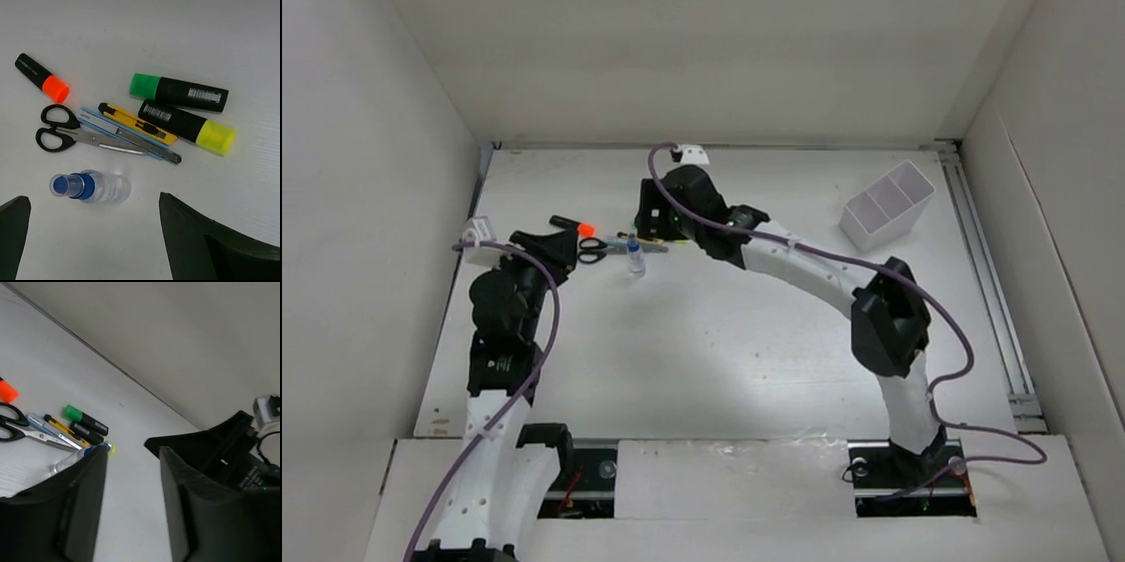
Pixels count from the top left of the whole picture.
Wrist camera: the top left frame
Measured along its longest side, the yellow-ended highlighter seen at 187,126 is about 0.10 m.
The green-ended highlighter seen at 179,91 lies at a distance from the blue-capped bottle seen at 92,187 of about 0.14 m.
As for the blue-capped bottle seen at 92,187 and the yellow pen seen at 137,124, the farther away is the yellow pen.
